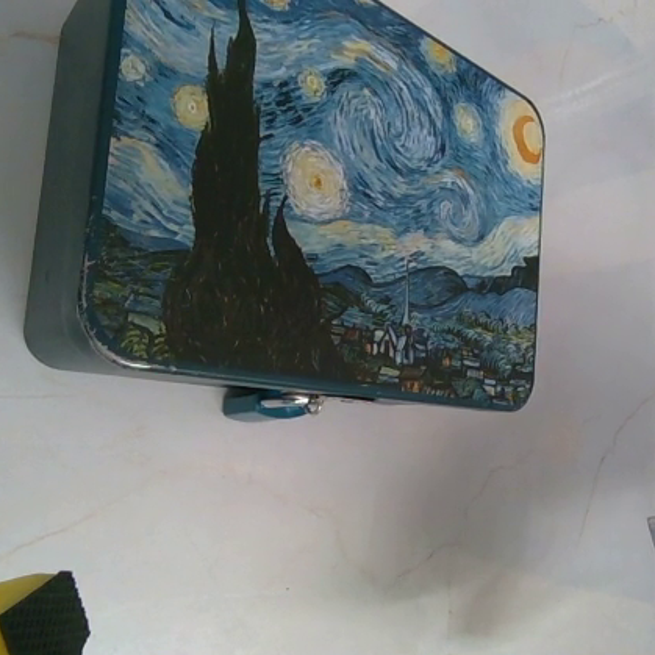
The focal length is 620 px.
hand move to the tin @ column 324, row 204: 0.6 inches left, 1.5 inches up, 4.6 inches forward.
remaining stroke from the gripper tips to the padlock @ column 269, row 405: 4.9 inches.
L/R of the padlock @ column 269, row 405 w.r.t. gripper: Left.
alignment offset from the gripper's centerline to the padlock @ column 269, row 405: 1.5 inches left, 1.3 inches down.
